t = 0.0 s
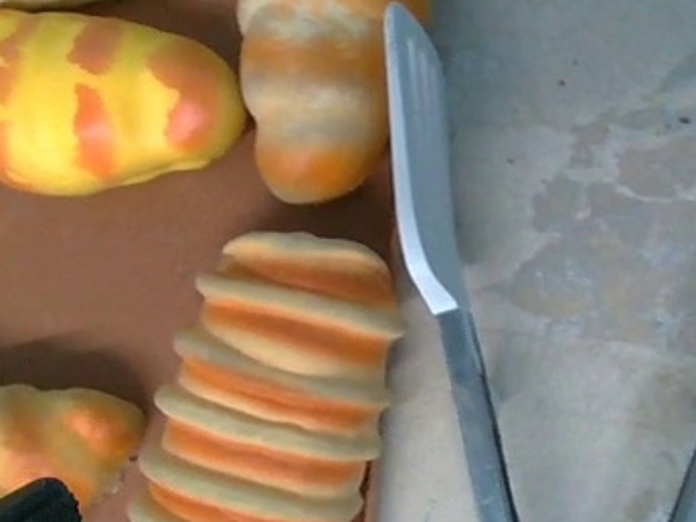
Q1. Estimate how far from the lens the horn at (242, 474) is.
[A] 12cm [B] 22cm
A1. [B] 22cm

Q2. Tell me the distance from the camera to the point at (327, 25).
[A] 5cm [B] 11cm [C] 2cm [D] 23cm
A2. [D] 23cm

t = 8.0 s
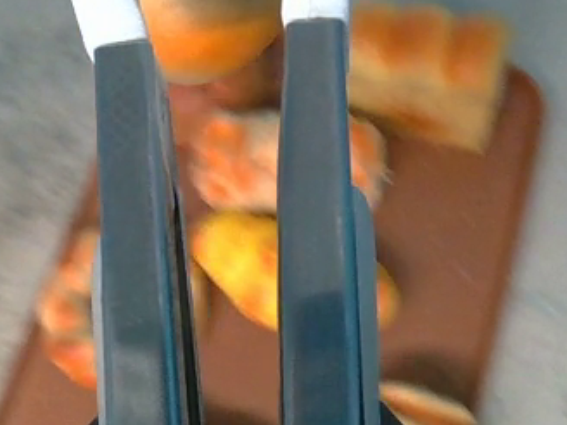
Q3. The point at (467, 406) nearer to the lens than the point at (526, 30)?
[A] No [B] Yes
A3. [B] Yes

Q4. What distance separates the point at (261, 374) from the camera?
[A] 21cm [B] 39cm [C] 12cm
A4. [B] 39cm

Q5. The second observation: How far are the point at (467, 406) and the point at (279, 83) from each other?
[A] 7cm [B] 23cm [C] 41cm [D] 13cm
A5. [B] 23cm

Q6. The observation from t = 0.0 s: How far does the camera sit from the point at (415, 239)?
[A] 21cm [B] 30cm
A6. [A] 21cm

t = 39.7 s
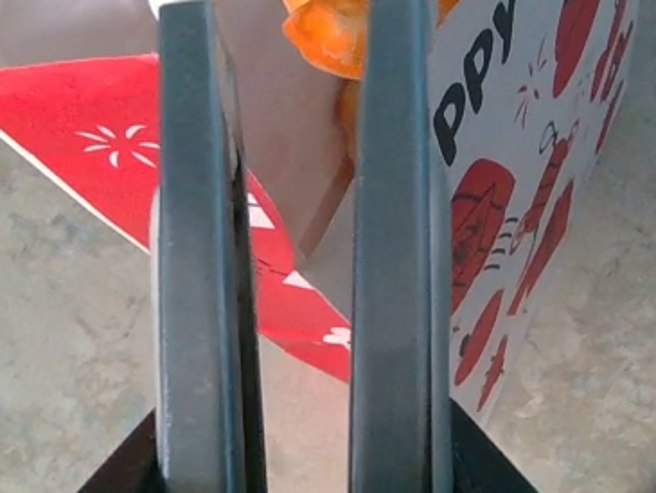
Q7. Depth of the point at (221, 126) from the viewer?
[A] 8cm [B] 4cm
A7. [A] 8cm

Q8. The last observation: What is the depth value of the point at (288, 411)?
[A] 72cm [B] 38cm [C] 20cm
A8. [B] 38cm

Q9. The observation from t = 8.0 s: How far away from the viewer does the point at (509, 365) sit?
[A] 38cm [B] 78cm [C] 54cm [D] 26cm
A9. [A] 38cm

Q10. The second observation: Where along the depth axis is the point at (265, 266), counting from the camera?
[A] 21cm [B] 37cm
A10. [B] 37cm

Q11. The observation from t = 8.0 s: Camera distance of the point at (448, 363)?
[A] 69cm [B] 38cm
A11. [B] 38cm

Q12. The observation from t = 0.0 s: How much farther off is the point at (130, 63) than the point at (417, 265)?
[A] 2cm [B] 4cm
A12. [B] 4cm

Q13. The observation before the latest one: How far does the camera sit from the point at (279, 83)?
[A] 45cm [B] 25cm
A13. [A] 45cm

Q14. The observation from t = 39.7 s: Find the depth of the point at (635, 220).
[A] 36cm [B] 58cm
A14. [A] 36cm

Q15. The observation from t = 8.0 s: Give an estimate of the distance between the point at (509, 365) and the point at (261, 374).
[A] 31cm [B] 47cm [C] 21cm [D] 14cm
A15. [D] 14cm

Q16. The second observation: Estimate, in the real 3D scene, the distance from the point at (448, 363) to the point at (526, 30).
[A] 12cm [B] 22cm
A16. [B] 22cm

